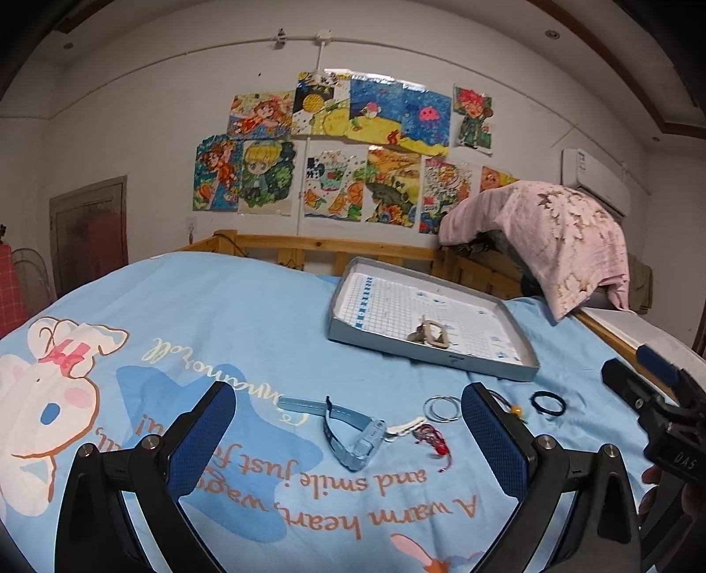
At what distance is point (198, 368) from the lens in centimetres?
25.0

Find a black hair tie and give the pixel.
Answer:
(547, 402)

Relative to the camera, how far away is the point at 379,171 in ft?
3.67

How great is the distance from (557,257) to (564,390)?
1.204 ft

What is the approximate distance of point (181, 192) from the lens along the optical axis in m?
1.06

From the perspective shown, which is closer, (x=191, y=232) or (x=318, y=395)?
(x=318, y=395)

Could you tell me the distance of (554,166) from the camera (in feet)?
3.70

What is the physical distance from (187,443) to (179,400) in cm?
18.8

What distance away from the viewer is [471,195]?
3.896 ft

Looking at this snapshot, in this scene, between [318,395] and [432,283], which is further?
[432,283]

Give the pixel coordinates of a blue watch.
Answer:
(353,437)

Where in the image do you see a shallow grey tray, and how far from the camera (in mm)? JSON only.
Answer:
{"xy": [525, 375], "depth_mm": 355}

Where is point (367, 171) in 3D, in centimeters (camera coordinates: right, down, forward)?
(8.3, -61.1, 111.8)

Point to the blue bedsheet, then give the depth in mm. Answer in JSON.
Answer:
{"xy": [221, 335], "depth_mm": 300}

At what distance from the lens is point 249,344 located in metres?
0.31

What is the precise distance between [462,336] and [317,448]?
31.7 centimetres

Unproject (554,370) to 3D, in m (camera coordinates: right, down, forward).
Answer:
(0.348, 0.106, 0.354)

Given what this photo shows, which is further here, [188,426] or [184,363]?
[184,363]

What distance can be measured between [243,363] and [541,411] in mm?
384

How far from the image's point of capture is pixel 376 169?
3.661ft

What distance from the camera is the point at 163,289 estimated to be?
0.33 meters

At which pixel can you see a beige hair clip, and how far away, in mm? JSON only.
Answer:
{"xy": [430, 336], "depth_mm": 373}
